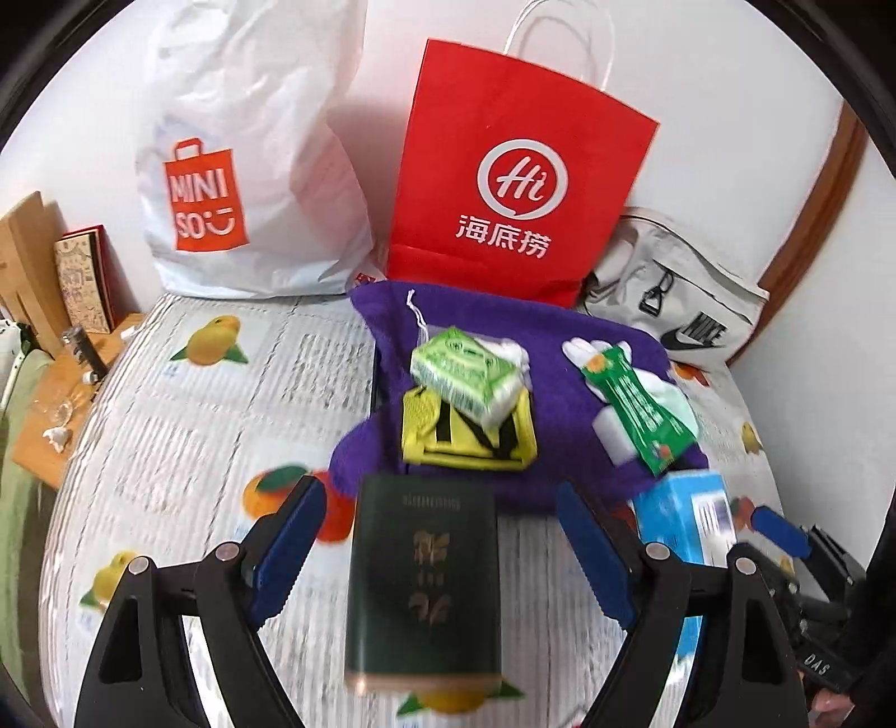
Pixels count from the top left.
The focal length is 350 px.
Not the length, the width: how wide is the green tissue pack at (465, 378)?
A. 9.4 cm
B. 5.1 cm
B
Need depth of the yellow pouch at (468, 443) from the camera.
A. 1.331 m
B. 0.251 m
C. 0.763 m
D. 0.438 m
B
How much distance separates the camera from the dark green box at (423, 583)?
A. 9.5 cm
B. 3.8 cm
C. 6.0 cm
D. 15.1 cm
D
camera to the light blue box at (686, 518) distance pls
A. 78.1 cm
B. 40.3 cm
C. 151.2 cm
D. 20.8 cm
D
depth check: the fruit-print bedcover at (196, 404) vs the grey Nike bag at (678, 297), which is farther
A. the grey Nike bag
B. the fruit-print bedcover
A
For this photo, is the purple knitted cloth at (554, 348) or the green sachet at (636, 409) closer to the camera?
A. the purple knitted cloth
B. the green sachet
B
